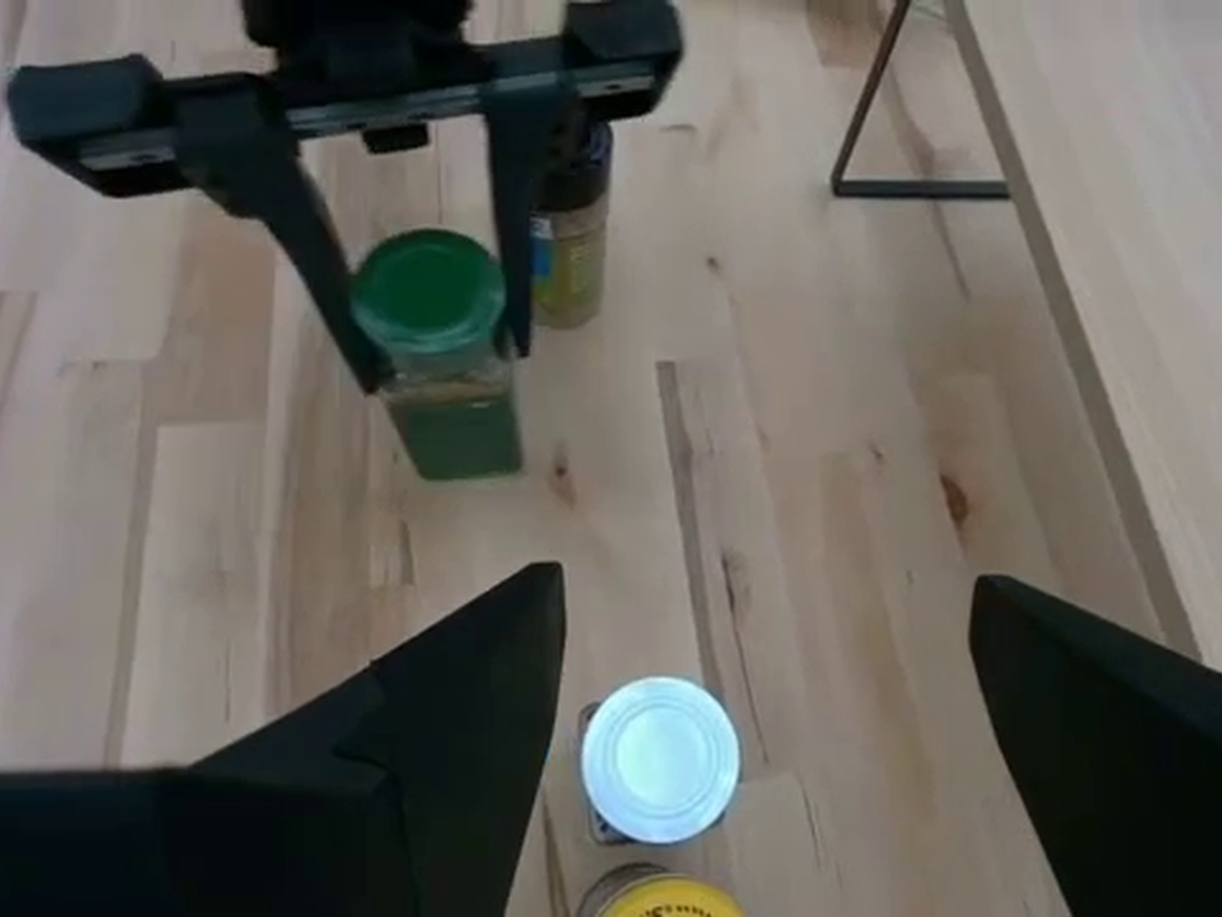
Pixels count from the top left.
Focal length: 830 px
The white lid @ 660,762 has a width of 4.4 cm.
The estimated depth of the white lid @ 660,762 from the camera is 23.1 cm.
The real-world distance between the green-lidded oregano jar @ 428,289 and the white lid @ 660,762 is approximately 15.4 cm.
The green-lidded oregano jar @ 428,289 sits 24.6 cm from the camera.
